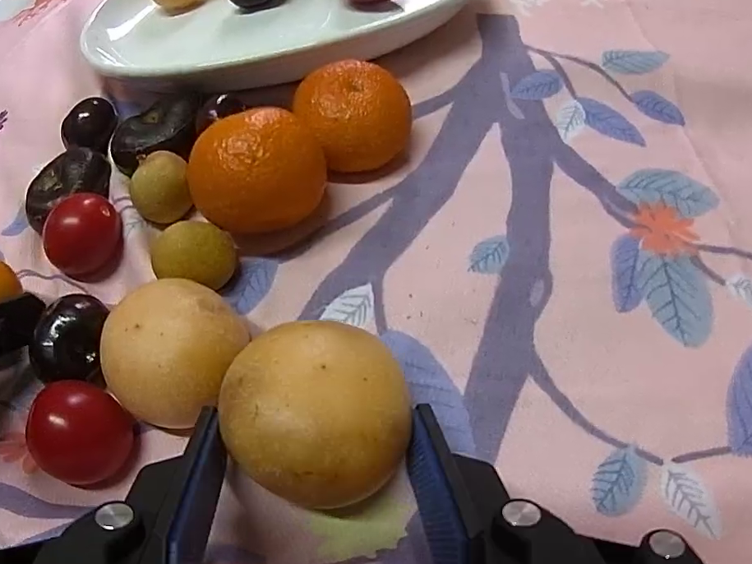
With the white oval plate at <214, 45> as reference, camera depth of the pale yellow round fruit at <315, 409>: closer.
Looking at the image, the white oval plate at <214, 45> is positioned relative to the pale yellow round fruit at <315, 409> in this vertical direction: up.
